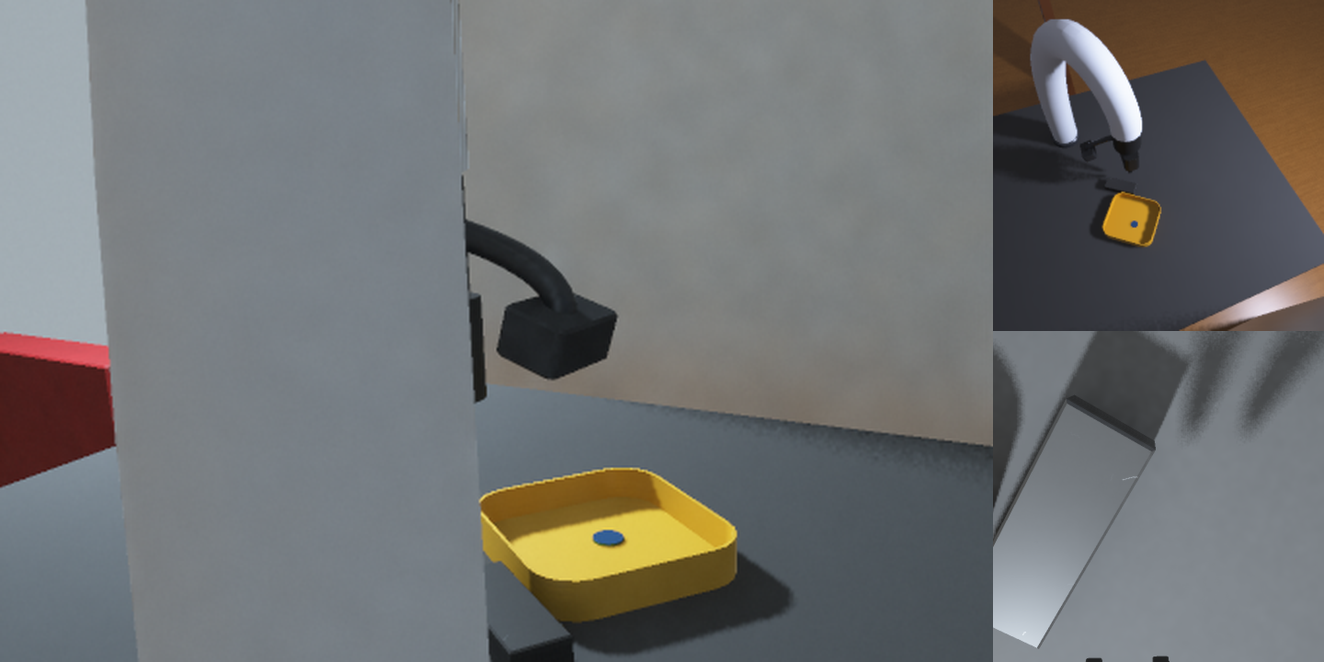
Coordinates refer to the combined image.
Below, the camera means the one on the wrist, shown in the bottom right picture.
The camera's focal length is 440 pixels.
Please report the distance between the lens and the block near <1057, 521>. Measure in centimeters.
16.0 centimeters
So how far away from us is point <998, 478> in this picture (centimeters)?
17.5 centimeters
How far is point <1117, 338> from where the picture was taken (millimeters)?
162 millimeters
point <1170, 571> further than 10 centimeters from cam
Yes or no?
yes
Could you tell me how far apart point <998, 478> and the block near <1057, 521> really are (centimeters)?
3.5 centimeters
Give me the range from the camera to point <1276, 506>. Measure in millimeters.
182 millimeters
